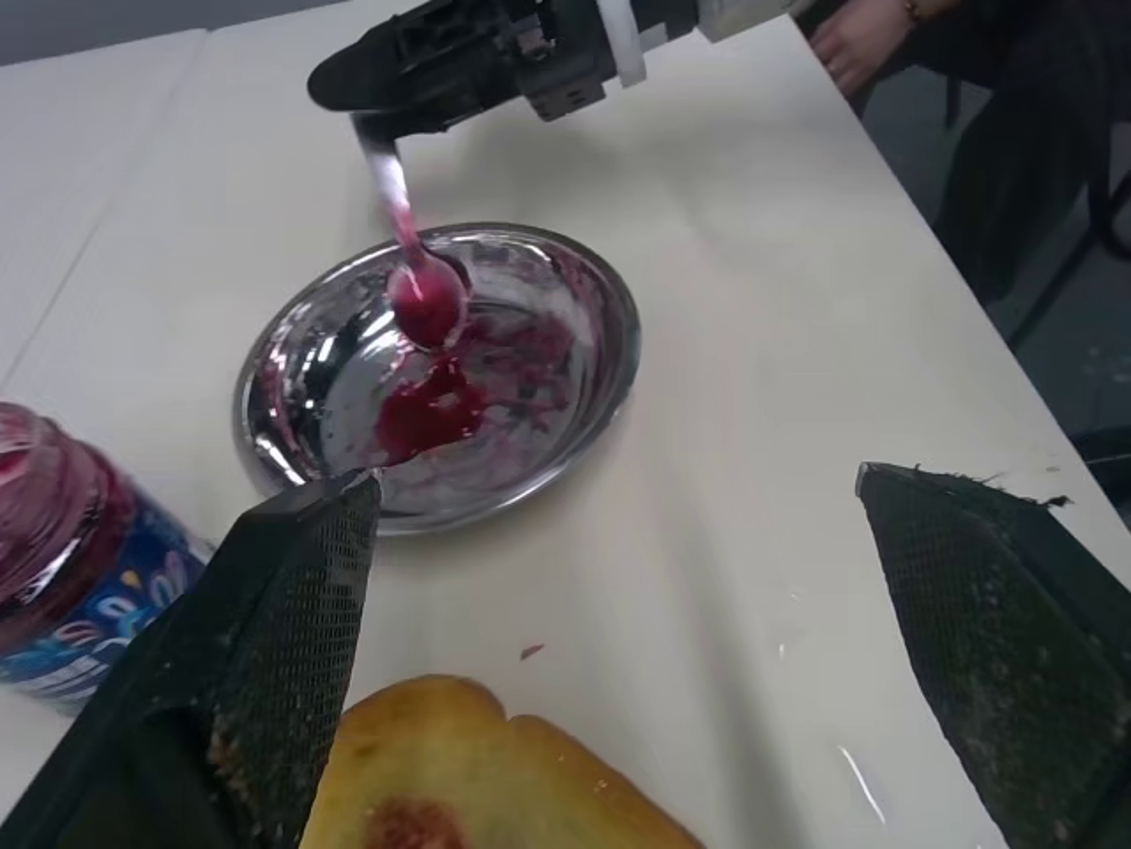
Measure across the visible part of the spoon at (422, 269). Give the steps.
True size ≈ 8.1 cm
Edges: (395, 144), (440, 348)
Size in the image = √((440 − 395)² + (348 − 144)²) = 209 px
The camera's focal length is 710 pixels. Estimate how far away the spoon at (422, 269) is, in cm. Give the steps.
Distance from the camera = focal length × true size / size in the image = 710 × 8.1 / 209 = 27.5 cm
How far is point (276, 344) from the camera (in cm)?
25.1
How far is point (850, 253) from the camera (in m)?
0.271
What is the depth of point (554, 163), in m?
0.337
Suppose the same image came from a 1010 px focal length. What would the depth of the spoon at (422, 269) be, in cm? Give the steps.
Distance from the camera = focal length × true size / size in the image = 1010 × 8.1 / 209 = 39.1 cm
